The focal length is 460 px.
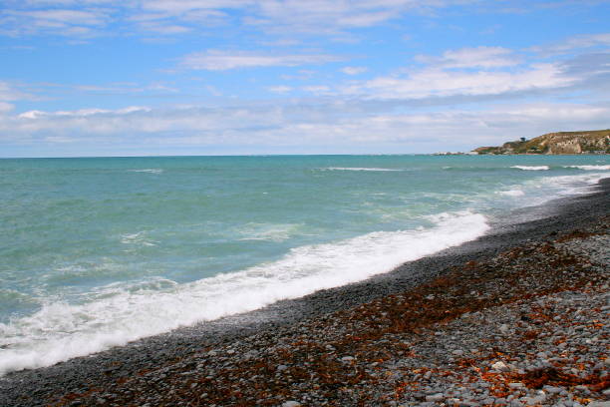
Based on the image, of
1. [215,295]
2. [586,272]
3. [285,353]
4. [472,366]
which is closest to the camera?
[472,366]

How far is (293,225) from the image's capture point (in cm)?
2514

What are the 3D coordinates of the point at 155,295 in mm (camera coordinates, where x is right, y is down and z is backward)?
(-4326, 2677, -13242)

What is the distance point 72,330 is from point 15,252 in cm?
1085

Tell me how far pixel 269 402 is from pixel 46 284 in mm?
11288

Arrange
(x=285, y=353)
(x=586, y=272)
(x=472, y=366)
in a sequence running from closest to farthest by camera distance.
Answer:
(x=472, y=366) → (x=285, y=353) → (x=586, y=272)

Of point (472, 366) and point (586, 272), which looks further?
point (586, 272)

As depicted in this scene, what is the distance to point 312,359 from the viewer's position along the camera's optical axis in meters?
7.63

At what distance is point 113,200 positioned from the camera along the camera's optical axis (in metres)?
38.8

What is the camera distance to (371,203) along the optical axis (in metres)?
35.0

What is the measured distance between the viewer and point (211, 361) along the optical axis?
8.17 metres

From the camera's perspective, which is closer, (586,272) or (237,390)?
(237,390)

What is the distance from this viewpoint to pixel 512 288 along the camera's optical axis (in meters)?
10.7

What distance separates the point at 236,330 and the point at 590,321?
6.97 meters

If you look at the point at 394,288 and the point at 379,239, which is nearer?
the point at 394,288

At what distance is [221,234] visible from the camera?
22719mm

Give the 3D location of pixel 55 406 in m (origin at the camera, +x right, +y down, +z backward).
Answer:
(-3.94, 3.20, -7.20)

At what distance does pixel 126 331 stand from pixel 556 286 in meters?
9.90

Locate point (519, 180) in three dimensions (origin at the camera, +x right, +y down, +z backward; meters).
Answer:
(27.68, -3.02, -58.78)

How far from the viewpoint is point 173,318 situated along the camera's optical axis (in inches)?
446

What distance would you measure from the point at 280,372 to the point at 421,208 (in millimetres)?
25364

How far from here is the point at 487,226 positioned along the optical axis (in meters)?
22.4

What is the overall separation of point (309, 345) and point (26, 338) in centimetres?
673
